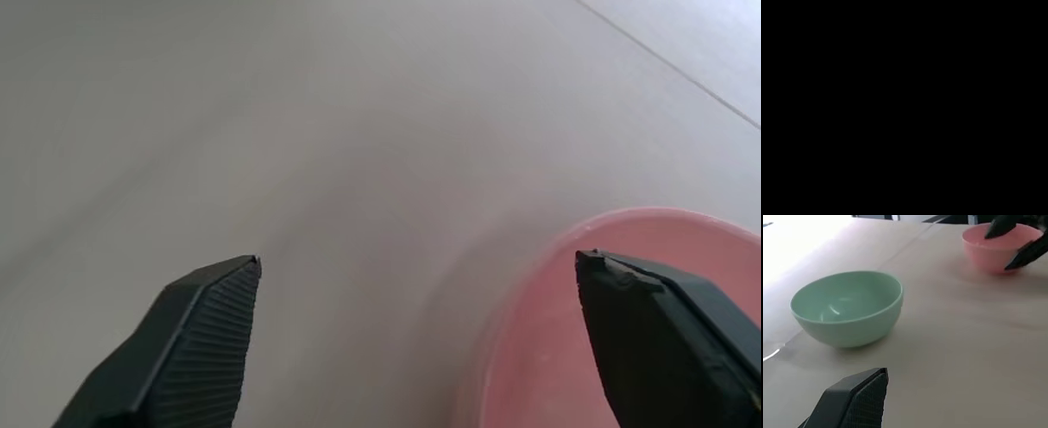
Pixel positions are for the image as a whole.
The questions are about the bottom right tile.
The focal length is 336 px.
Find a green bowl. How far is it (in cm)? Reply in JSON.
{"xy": [847, 307], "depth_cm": 43.4}
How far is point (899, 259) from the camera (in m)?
0.61
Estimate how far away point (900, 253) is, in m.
0.64
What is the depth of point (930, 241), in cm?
68.1
